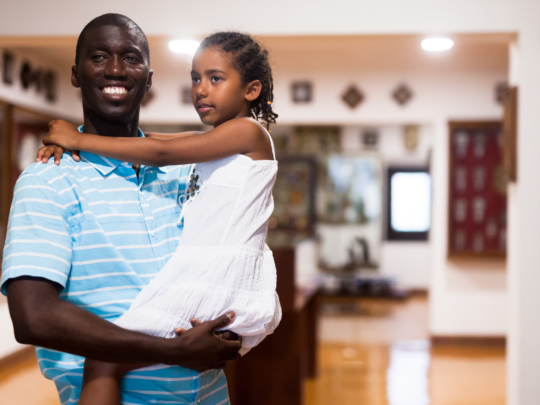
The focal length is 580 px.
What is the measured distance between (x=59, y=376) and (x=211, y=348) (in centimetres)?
34

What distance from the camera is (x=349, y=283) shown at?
29.0 feet

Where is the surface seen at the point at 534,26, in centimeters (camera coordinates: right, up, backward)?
(136, 90, -309)

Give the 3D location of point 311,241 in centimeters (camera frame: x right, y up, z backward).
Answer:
(59, -56, -843)

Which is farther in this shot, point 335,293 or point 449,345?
point 335,293

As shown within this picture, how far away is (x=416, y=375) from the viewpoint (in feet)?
17.2

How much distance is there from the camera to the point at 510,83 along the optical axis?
3510 millimetres

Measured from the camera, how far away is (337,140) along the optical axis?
8.83m

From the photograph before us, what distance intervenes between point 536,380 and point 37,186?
2.88 metres

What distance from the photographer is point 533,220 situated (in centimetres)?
311

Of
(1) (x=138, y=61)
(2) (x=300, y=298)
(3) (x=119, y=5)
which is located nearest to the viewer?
(1) (x=138, y=61)

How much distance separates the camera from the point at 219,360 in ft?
3.78

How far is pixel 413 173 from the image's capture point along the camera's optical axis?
1026 cm

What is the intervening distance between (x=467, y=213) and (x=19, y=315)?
5.94 metres

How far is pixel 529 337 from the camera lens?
3095mm

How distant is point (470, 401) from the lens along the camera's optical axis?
4.57 m

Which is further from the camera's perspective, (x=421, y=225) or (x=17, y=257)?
(x=421, y=225)

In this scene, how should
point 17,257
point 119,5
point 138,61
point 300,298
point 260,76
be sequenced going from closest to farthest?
point 17,257
point 138,61
point 260,76
point 119,5
point 300,298

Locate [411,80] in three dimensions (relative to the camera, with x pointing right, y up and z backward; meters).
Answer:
(1.50, 1.30, -6.29)

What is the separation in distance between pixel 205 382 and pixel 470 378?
4.53m

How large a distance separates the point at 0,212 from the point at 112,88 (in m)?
4.27

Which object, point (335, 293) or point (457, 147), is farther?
point (335, 293)

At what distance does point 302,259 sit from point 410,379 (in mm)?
3443
